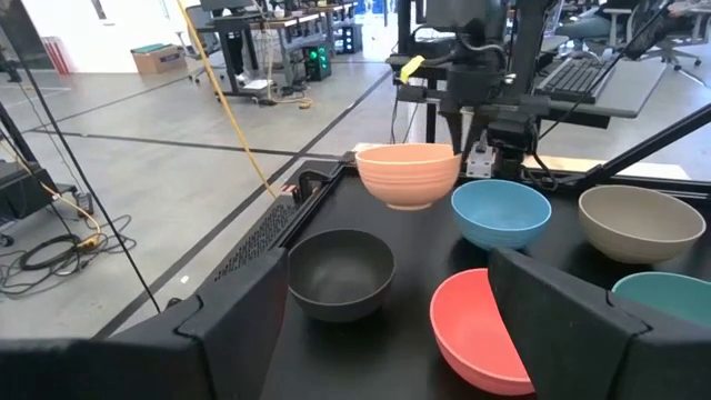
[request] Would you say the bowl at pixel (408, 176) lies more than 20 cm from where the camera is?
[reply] yes
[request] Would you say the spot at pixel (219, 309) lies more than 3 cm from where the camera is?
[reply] yes
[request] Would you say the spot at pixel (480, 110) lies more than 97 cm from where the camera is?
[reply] no
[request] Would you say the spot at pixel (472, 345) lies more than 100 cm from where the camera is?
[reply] no
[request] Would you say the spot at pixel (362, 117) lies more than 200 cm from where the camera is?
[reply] yes
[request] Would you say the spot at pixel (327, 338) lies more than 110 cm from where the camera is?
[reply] no
